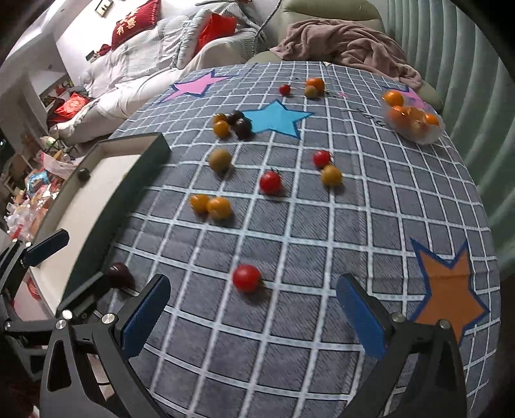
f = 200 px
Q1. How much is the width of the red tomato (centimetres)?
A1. 2.1 cm

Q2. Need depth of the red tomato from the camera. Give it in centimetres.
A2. 14.2 cm

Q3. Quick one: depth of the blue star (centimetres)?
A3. 27.5 cm

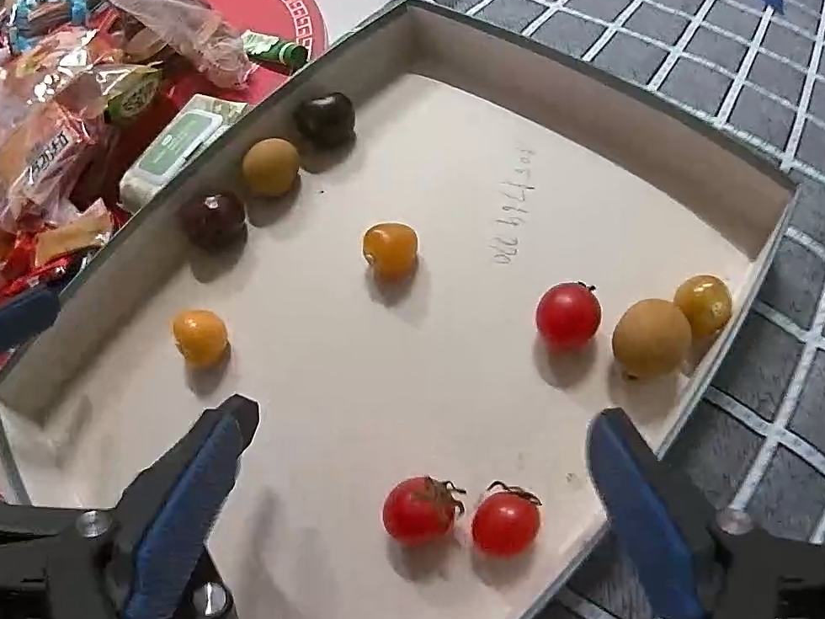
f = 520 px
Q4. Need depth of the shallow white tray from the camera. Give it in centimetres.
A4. 19.9 cm

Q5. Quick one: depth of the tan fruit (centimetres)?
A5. 15.1 cm

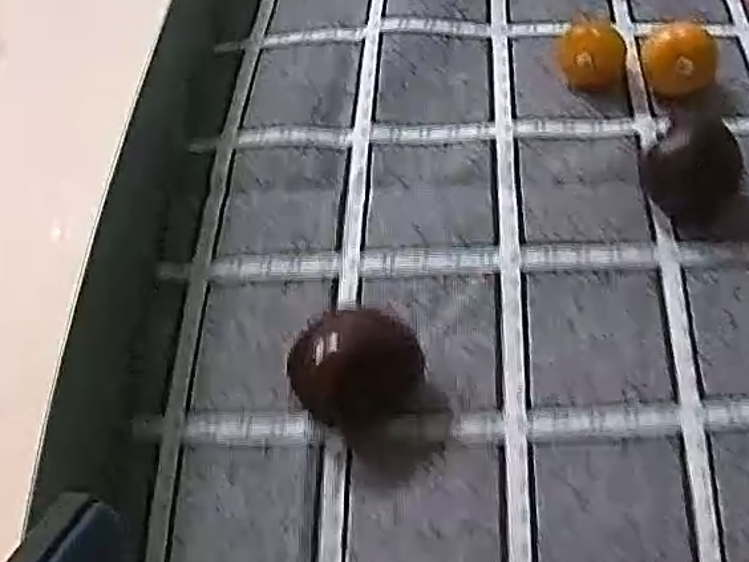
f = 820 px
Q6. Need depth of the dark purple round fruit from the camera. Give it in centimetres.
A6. 16.6 cm

